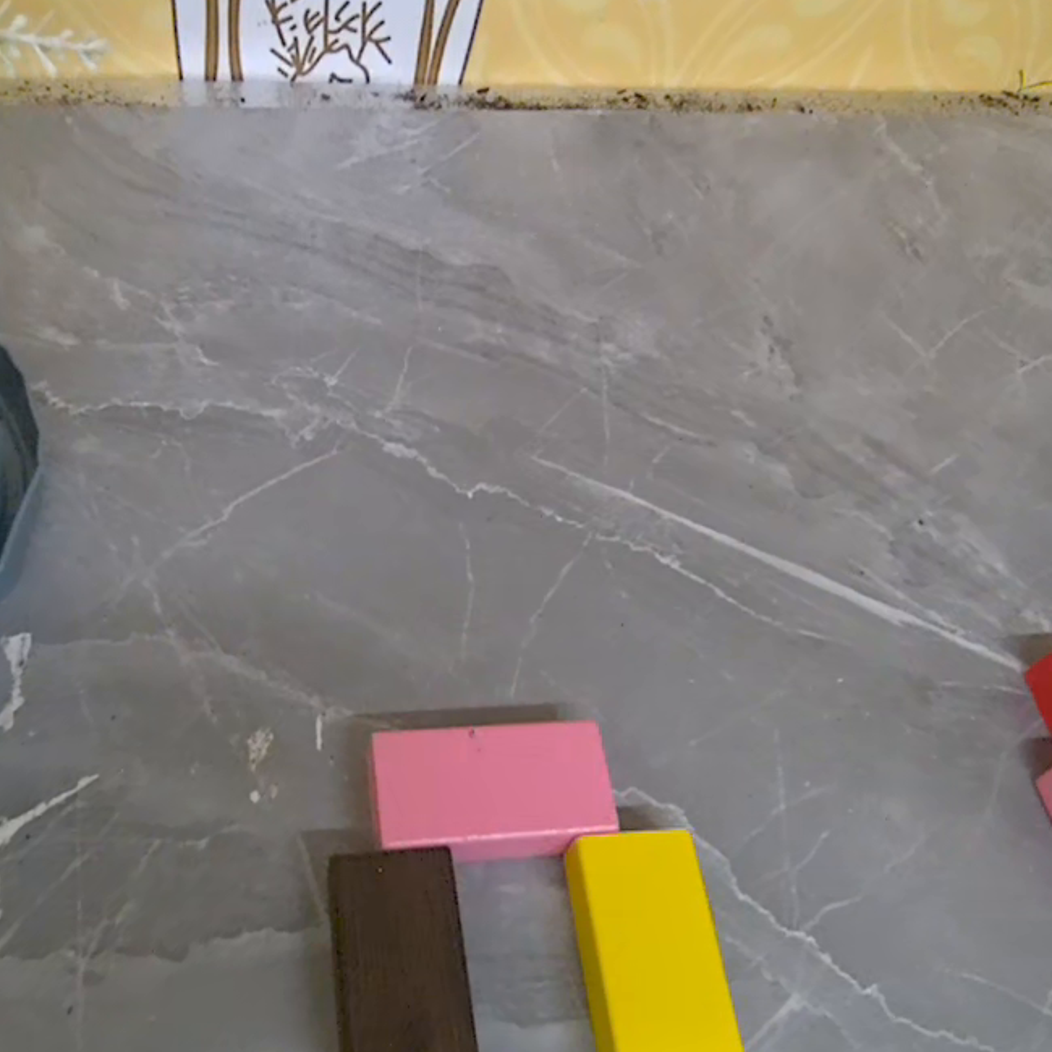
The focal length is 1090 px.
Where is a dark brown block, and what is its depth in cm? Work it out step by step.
Location: (405, 994)
Opposite edges: (339, 1005), (470, 995)
Apparent size = sqrt((470 - 339)**2 + (1005 - 995)**2) = 131 px
Real size ~ 2.9 cm
Depth = focal length * real size / apparent size = 1090 * 2.9 / 131 = 24.1 cm
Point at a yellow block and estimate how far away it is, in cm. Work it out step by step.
Location: (641, 913)
Opposite edges: (587, 990), (723, 965)
Apparent size = sqrt((723 - 587)**2 + (990 - 965)**2) = 138 px
Real size ~ 3.3 cm
Depth = focal length * real size / apparent size = 1090 * 3.3 / 138 = 26.1 cm
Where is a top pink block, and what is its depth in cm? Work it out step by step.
Location: (491, 792)
Opposite edges: (375, 799), (611, 785)
Apparent size = sqrt((611 - 375)**2 + (799 - 785)**2) = 236 px
Real size ~ 6.0 cm
Depth = focal length * real size / apparent size = 1090 * 6.0 / 236 = 27.7 cm
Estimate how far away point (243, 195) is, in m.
0.395
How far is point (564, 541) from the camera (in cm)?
33.0
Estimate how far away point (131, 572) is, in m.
0.306
